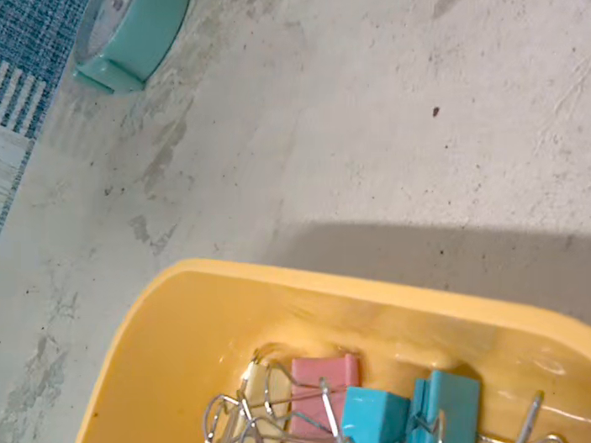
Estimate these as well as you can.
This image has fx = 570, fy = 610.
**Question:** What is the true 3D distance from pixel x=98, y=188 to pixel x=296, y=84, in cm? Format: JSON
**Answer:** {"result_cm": 24.9}

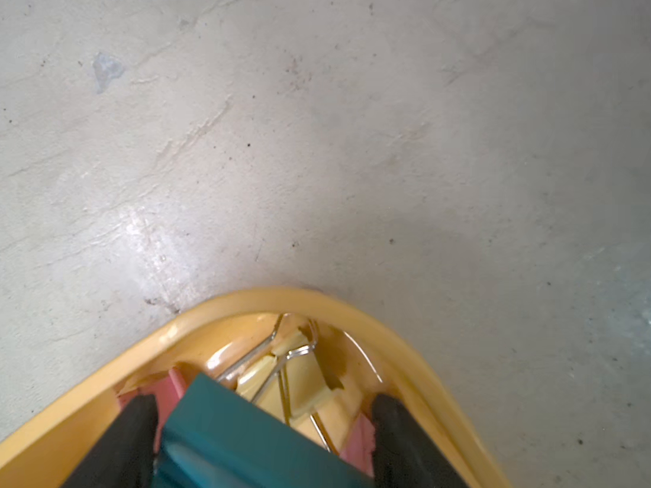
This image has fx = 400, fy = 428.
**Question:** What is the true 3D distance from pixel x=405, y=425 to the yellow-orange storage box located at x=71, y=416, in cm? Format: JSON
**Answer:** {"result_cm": 8.9}

